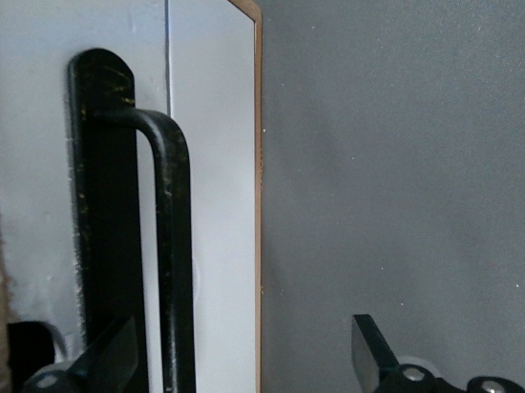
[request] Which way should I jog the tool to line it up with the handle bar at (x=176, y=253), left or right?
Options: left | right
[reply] left
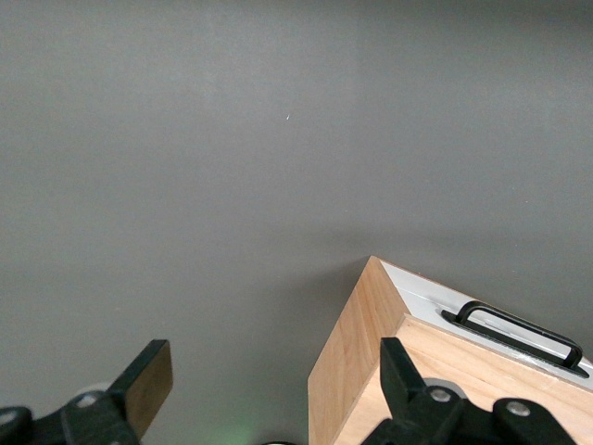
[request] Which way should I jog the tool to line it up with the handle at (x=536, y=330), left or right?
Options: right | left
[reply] right
